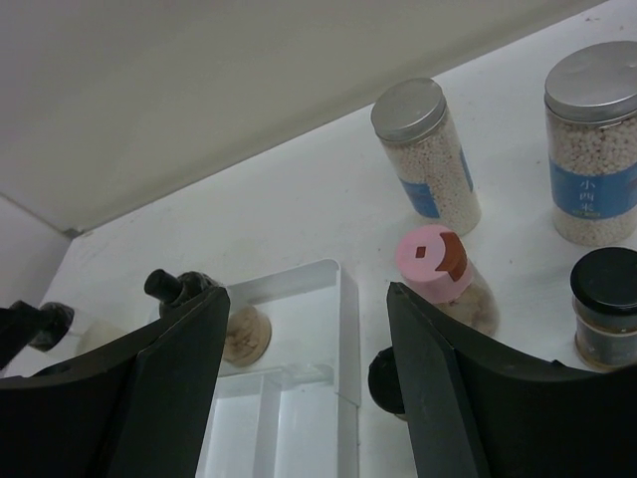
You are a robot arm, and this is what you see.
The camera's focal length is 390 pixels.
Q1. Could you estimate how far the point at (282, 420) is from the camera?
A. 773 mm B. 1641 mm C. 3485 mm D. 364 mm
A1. D.

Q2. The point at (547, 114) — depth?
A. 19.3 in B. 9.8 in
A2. B.

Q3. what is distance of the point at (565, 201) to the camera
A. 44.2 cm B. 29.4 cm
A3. B.

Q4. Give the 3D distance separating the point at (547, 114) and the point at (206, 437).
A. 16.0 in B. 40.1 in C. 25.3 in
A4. A.

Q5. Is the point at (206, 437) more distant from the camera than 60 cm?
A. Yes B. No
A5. B.

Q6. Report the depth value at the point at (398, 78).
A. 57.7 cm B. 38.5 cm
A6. A.

